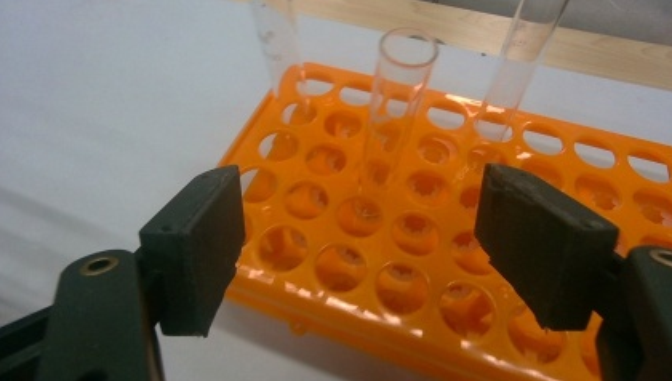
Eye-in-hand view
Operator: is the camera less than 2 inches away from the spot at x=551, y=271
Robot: no
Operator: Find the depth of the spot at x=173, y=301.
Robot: around 2.8 inches
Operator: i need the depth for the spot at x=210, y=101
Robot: around 9.5 inches
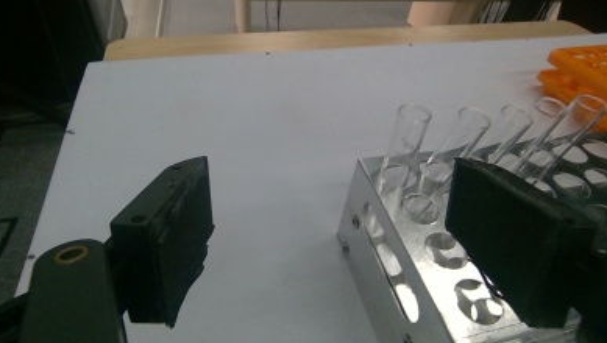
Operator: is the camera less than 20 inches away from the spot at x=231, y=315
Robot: yes
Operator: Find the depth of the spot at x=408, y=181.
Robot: around 7.0 inches
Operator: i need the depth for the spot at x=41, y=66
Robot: around 47.0 inches
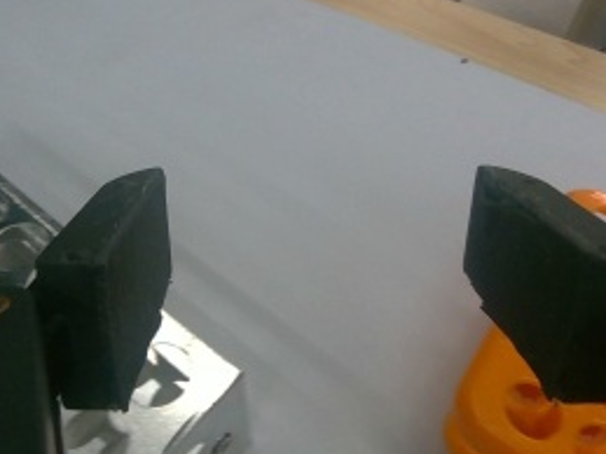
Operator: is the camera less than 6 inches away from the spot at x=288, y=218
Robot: no
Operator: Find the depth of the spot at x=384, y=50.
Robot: around 14.0 inches
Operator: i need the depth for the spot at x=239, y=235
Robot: around 10.2 inches
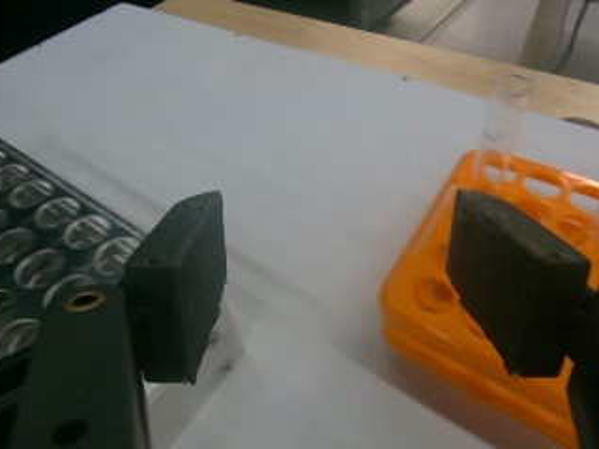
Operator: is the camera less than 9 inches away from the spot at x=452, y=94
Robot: no
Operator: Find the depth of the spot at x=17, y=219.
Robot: around 7.5 inches
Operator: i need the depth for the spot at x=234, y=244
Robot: around 10.4 inches
